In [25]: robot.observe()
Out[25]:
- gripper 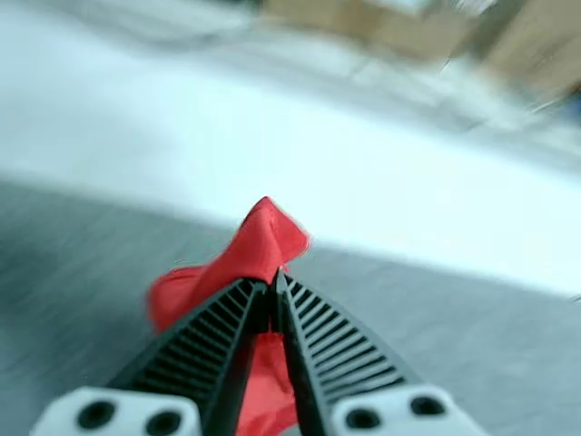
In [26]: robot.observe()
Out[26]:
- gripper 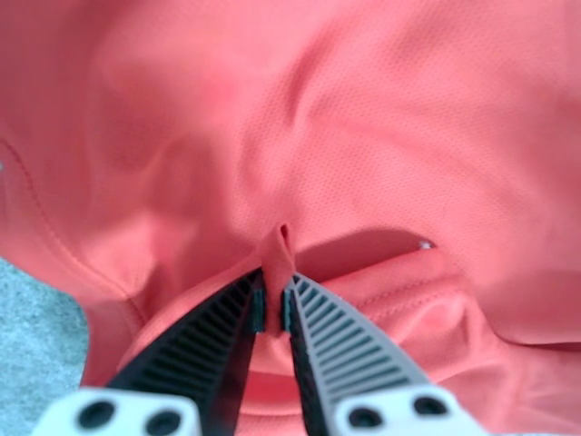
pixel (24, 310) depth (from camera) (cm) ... 17
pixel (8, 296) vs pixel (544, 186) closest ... pixel (544, 186)
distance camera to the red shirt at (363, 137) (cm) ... 13
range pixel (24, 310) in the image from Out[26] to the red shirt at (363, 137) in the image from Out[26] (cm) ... 15
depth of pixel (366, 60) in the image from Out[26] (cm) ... 12
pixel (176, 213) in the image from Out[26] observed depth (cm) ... 14
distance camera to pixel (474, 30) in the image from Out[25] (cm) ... 37
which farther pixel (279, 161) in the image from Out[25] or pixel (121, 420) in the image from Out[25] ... pixel (279, 161) in the image from Out[25]
